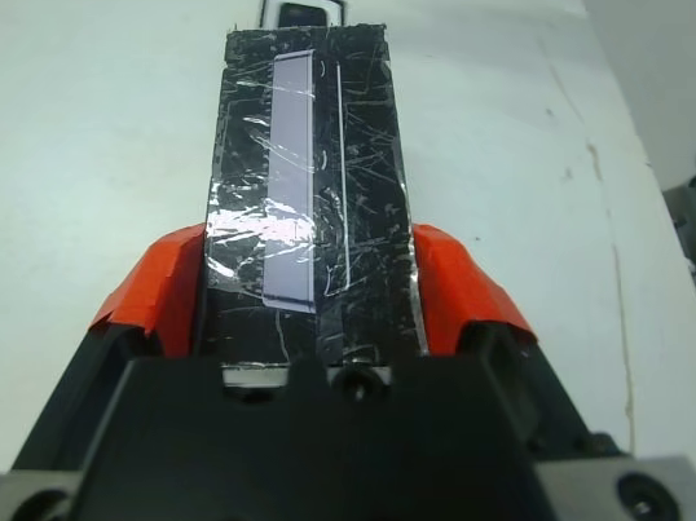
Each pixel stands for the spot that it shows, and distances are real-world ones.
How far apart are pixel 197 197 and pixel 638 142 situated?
27.2cm

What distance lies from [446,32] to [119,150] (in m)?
0.226

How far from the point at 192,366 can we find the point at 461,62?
271mm

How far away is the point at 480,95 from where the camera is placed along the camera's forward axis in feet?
0.833

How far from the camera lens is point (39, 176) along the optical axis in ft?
0.536

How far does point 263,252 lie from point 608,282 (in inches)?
7.12

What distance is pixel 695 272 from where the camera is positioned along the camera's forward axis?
0.277 m

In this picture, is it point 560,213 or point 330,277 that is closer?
point 330,277

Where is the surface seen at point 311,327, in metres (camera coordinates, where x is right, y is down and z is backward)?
(-0.010, 0.018, -0.105)

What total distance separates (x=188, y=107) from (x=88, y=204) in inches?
2.90

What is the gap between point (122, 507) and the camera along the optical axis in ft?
0.130

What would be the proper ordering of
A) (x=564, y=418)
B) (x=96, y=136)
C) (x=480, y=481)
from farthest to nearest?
(x=96, y=136) → (x=564, y=418) → (x=480, y=481)

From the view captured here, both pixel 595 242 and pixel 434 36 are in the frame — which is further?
pixel 434 36

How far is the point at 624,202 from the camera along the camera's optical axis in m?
0.238

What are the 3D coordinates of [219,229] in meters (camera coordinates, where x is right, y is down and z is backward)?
(-0.040, -0.010, -0.117)

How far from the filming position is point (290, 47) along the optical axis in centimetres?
14.8

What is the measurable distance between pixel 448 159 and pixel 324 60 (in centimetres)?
10.1

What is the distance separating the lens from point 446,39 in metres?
0.274

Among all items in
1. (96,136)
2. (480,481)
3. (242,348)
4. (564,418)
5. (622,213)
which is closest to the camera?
(480,481)

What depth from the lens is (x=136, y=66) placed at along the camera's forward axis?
0.674ft

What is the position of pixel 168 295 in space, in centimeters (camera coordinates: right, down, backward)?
(-4.2, 0.8, -8.7)

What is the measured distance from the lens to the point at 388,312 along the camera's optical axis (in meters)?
0.109

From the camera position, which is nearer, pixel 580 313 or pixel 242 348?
pixel 242 348
